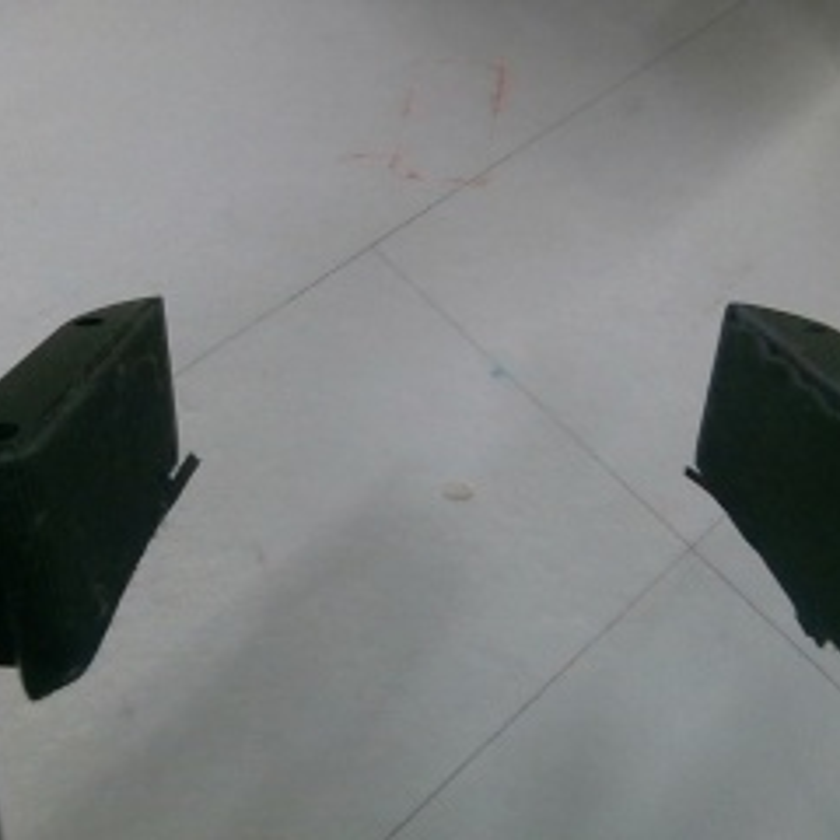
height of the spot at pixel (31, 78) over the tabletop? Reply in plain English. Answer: The spot at pixel (31, 78) is 0 centimetres above the tabletop.
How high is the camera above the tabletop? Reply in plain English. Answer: The lens's height over the tabletop is 13 centimetres.
